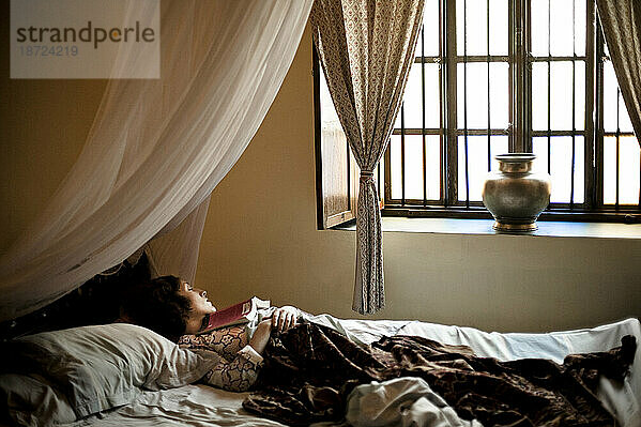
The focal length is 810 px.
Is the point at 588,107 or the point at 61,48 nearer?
the point at 61,48

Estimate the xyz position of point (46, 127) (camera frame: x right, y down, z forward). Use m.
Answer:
(-1.17, -0.37, 3.48)

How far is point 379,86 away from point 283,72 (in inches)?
44.4

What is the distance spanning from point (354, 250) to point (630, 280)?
4.27ft

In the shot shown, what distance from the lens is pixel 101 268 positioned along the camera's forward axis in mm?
2478

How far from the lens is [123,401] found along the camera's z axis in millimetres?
2486

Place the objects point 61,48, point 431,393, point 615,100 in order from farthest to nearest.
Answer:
1. point 615,100
2. point 61,48
3. point 431,393

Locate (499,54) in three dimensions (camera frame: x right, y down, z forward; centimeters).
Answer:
(91, -81, 413)

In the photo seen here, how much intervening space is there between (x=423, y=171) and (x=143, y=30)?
225 centimetres

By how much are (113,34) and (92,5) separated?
234 millimetres

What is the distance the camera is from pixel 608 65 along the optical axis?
396 cm

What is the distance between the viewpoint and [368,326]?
321 centimetres

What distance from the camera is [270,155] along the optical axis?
4156 mm

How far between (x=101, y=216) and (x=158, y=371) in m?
0.58

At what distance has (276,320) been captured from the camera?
9.82 feet

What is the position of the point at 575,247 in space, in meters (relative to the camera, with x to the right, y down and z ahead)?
(1.16, 0.16, 3.72)

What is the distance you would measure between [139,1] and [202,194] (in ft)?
2.94

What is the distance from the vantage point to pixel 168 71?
2.38 metres

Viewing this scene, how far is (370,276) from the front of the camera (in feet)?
12.7

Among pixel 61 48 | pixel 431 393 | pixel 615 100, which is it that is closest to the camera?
pixel 431 393

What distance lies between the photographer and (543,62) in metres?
4.06

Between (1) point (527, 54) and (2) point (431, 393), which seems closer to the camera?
(2) point (431, 393)

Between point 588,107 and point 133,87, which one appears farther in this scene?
point 588,107
